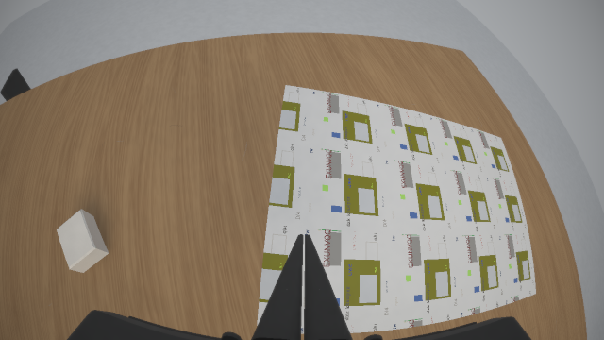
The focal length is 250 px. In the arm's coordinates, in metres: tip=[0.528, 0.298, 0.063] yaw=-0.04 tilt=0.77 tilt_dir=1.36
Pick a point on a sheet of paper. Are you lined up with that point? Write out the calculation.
Sheet of paper: pixel (395, 212)
Where the gripper would land if it went straight down: (292, 252)
Error right in the image ≈ 0.082 m
Error up in the image ≈ 0.033 m
Image right, in the arm's axes = (cos(yaw), sin(yaw)) = (cos(-0.04), sin(-0.04)) = (0.999, -0.040)
Image up, in the arm's axes = (-sin(yaw), cos(yaw)) = (0.040, 0.999)
Move = error right × image right + error up × image up = 0.082 × (0.999, -0.040) + 0.033 × (0.040, 0.999) = (0.083, 0.030) m
Goal = tip + move = (0.528, 0.298) + (0.083, 0.030) = (0.611, 0.328) m
Distance to move = √(0.083² + 0.030²) = 0.088 m
Lined up (within 0.02 m)? 0.088 ≥ 0.02, so no
